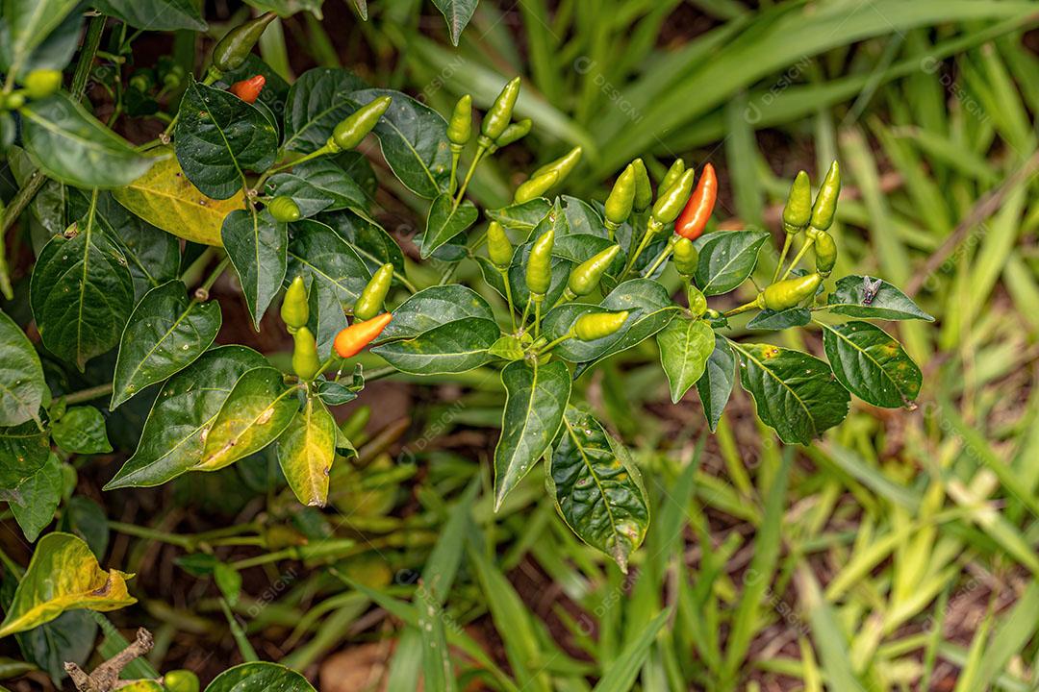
Q1. How wide is the green chili pepper at <827, 199> where the fingers would close on it? (Unit: millimeters)
A1. 6

Q2. Give your best guess for how wide the red chili pepper at <698, 206> is. (Unit: millimeters)
A2. 8

Q3. Any idea how wide the dark green leaf at <598, 487> is? (Unit: millimeters)
A3. 26

Q4. The green chili pepper at <827, 199> is how far from the camera? (Unit: millimeters)
A4. 414

Q5. Guess the length of the red chili pepper at <698, 206>. (Unit: millimeters)
A5. 22

